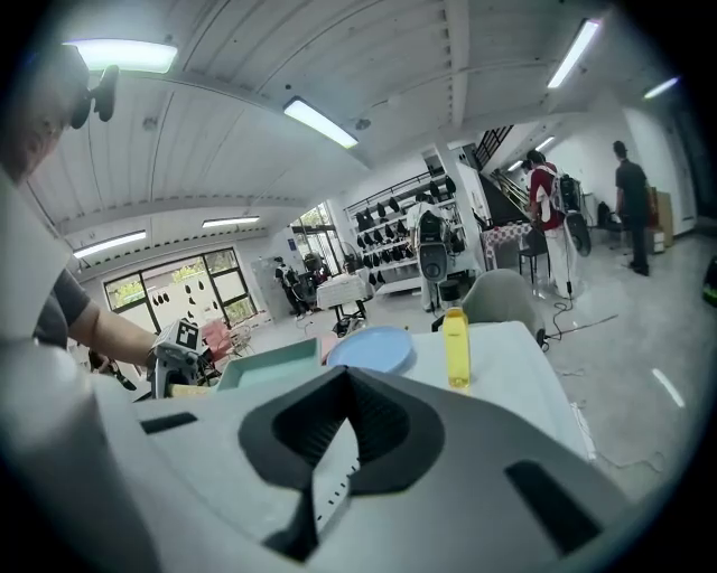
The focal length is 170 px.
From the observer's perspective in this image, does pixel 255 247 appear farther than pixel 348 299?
Yes

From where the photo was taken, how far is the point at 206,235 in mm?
3630

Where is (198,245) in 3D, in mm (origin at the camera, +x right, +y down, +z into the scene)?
(-4021, -1062, 3493)

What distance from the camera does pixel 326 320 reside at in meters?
3.552

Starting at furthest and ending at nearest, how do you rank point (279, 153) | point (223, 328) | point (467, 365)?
point (223, 328)
point (279, 153)
point (467, 365)

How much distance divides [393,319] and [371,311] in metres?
0.650

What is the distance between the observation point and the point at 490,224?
386.6cm

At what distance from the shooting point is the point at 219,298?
4093mm

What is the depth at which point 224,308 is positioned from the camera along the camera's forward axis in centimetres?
418.1

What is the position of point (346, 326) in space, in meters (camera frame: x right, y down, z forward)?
(-0.084, 0.634, 2.618)

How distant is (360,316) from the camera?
9.812 ft

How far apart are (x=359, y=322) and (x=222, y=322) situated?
297.6cm

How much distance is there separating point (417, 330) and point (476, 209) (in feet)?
16.034

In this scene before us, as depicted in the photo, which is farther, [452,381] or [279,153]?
[279,153]

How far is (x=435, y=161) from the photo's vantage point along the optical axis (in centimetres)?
688.9

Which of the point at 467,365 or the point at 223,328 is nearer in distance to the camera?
the point at 467,365

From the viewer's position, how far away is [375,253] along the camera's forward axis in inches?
130.24

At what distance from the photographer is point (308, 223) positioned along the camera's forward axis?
216.05 inches

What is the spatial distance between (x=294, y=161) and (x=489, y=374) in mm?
3355

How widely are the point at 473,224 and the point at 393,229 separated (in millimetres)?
1535

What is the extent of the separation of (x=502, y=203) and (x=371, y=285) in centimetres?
608.7

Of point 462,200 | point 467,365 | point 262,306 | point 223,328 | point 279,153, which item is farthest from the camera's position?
point 262,306

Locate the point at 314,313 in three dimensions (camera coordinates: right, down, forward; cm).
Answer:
(-98.9, 73.4, 434.4)
